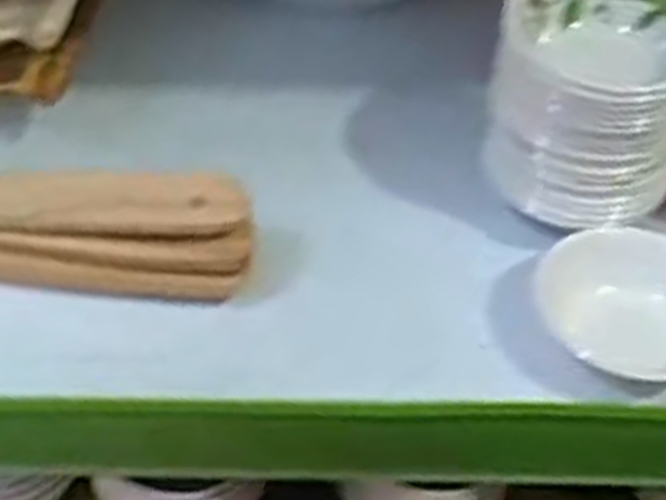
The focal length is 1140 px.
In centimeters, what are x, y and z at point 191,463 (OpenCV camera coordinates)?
(-6.1, 9.3, 48.7)

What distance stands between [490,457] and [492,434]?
0.013 metres

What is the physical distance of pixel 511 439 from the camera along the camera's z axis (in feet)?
1.615

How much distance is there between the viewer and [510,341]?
0.508 metres

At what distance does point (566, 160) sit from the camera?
1.689ft

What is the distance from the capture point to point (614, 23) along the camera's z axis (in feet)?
1.764

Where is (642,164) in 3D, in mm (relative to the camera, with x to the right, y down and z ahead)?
(137, -37, 522)

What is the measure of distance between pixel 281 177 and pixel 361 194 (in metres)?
0.041

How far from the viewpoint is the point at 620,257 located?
52.4 centimetres

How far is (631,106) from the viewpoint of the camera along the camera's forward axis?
0.493m

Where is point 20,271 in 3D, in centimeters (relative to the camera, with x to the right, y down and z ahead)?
(-13.9, 1.0, 49.8)

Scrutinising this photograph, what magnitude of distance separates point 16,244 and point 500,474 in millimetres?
235

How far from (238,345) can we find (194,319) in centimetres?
2.3

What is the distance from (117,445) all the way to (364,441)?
4.17 inches

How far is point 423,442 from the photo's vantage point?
1.609 feet

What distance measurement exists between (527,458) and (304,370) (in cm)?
10.5

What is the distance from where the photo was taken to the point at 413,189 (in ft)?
1.899

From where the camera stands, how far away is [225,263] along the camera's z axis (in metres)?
0.493
